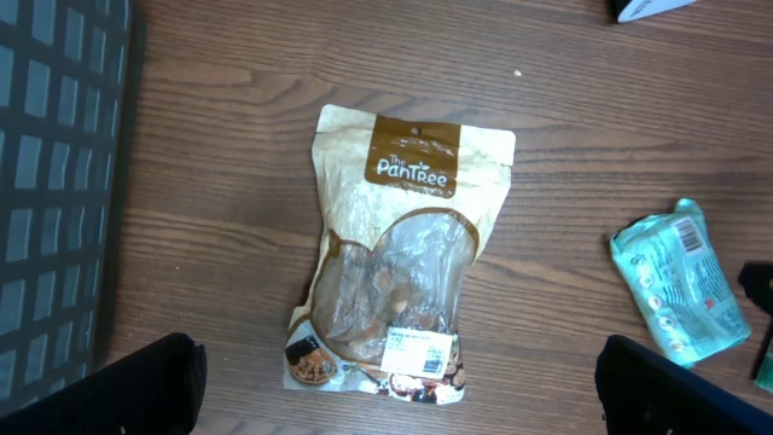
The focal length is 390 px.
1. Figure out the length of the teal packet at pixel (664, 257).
120 millimetres
